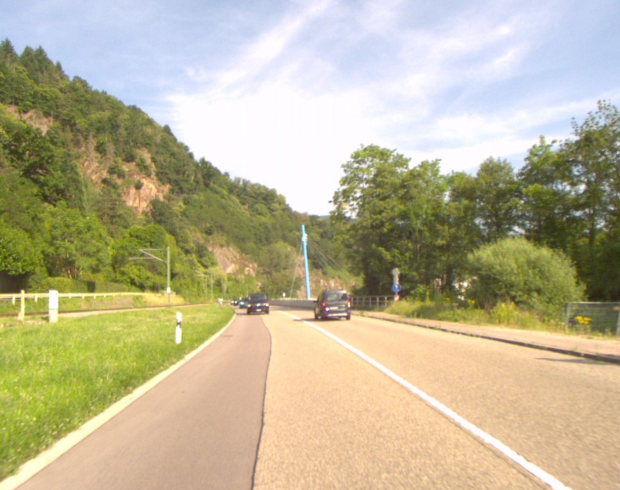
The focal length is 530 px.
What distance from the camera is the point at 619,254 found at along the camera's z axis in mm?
29123

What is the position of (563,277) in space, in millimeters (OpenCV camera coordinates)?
(11282, 1555, 24195)

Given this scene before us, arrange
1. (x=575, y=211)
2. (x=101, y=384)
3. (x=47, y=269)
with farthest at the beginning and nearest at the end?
1. (x=47, y=269)
2. (x=575, y=211)
3. (x=101, y=384)

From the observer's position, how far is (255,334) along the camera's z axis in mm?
22473

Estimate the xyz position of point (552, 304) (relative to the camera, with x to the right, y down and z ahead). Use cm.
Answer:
(1065, 270, 2372)

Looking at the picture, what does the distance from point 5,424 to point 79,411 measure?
1.04 meters

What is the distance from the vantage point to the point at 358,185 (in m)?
59.1

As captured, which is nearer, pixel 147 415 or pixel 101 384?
pixel 147 415

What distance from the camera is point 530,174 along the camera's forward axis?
38.6 metres

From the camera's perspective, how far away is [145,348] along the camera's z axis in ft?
42.7

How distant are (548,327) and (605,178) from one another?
20135 mm

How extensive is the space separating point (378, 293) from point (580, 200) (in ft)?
71.5

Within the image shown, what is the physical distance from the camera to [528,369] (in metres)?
10.6

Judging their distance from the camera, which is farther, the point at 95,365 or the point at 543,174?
the point at 543,174

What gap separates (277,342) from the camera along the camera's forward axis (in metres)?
18.4

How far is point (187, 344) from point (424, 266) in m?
38.1

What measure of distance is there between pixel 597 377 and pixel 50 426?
895 centimetres

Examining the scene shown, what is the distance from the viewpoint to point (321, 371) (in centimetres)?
1128

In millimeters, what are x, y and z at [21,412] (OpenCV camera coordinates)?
(-3738, 2166, 6442)

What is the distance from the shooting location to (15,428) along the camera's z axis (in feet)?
19.1

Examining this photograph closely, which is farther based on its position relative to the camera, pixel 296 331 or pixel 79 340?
pixel 296 331

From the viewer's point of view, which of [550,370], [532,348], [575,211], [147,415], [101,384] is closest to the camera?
[147,415]

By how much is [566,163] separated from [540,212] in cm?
356
